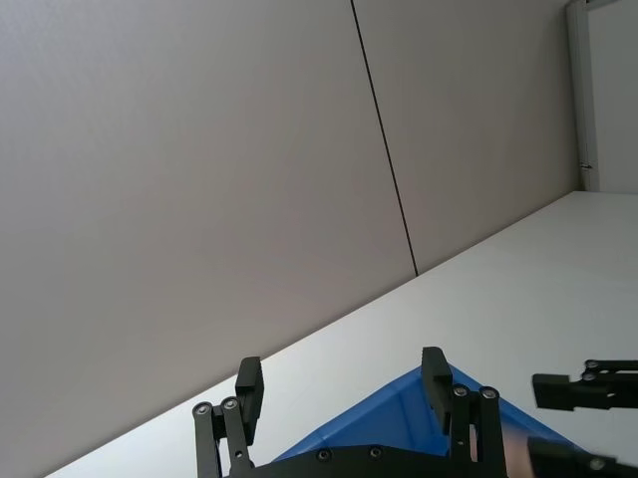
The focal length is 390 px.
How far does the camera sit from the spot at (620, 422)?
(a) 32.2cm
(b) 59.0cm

(a) 32.2cm

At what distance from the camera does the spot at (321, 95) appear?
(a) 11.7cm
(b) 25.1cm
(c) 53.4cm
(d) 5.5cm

(c) 53.4cm

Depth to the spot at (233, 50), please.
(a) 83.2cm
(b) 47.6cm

(b) 47.6cm

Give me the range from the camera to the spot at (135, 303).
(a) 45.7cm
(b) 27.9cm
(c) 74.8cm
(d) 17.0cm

(a) 45.7cm

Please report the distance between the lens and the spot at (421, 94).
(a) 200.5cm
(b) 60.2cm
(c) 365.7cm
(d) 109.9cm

(b) 60.2cm

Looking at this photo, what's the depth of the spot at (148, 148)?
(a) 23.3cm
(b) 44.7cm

(b) 44.7cm

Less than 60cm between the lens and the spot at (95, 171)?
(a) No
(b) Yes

(b) Yes

